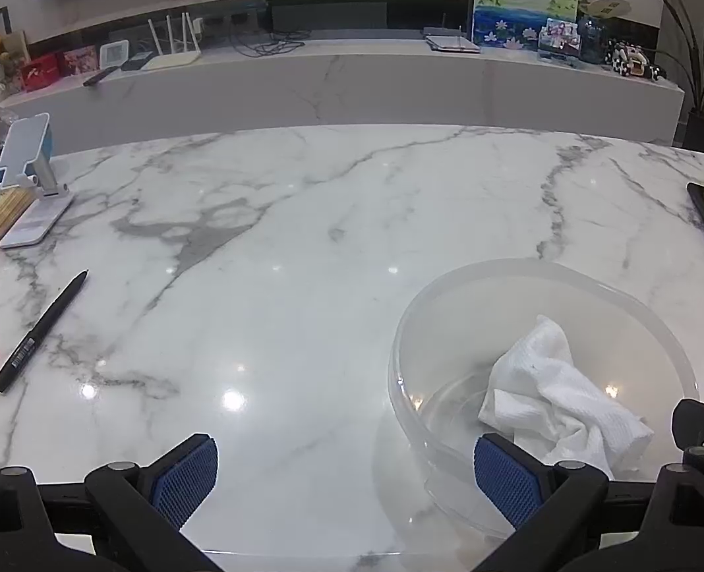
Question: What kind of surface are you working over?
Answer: A glossy, marble-patterned tabletop

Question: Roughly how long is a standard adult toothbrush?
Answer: About 19 cm

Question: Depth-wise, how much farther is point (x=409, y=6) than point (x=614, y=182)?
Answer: about 103.7 cm

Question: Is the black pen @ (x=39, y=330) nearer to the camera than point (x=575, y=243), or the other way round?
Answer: the black pen @ (x=39, y=330)

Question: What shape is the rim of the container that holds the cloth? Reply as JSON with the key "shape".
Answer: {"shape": "round"}

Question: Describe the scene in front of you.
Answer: A shiny white tabletop with grey veins has a clear container with a crumpled white cloth in it on the right, and a dark pen lies on the left. Two black gripper fingers with blue pads reach in from the bottom edge. Behind the table is a long ledge with a white router, some cables, a colourful painting and other small items.

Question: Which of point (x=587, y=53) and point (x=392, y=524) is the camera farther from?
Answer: point (x=587, y=53)

